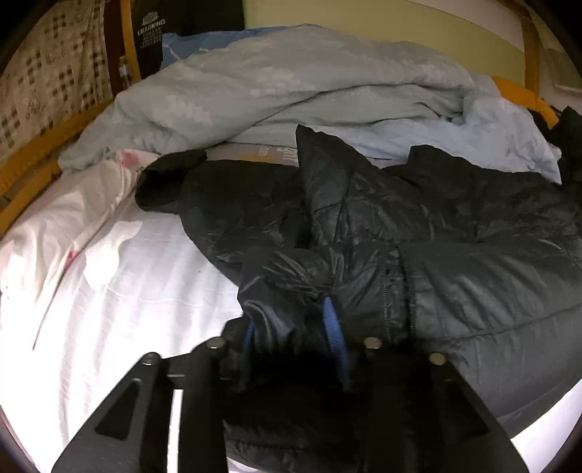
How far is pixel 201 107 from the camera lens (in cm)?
39.1

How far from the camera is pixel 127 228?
0.894 feet

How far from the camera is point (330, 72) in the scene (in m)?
0.365

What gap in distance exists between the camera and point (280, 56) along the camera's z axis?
15.04 inches

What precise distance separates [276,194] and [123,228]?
24.2 centimetres

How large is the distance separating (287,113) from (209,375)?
1.543 feet

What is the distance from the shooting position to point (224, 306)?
174 mm

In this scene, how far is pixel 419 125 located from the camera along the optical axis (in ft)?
1.141

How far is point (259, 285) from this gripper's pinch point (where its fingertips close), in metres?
0.020

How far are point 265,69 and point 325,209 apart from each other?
15.80 inches

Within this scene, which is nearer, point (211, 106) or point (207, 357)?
point (207, 357)

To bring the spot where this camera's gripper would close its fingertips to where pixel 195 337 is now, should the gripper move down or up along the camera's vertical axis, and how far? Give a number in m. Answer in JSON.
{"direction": "down", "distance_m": 0.039}

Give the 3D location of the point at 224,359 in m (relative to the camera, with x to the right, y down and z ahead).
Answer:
(-0.025, 0.045, 0.076)

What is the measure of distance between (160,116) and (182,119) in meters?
0.073

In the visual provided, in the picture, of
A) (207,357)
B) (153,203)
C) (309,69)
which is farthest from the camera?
(309,69)

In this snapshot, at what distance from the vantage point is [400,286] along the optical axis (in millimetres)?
128

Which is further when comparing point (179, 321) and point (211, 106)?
point (211, 106)

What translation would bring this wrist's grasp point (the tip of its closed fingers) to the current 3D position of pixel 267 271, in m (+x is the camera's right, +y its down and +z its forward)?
(-0.013, -0.018, 0.002)

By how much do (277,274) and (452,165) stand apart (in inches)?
12.58

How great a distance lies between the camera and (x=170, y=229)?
0.258 meters

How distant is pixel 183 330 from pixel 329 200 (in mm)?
161

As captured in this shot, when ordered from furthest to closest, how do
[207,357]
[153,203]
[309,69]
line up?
[309,69] → [153,203] → [207,357]

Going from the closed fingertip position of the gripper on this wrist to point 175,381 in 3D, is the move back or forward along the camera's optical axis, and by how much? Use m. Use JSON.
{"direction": "back", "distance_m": 0.065}

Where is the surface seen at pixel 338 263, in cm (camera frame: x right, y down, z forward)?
(3.1, 1.3, 14.1)

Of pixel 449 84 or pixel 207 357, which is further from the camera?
pixel 449 84

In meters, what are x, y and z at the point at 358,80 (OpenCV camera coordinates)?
(0.148, -0.352, 0.376)

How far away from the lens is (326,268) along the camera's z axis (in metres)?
0.139
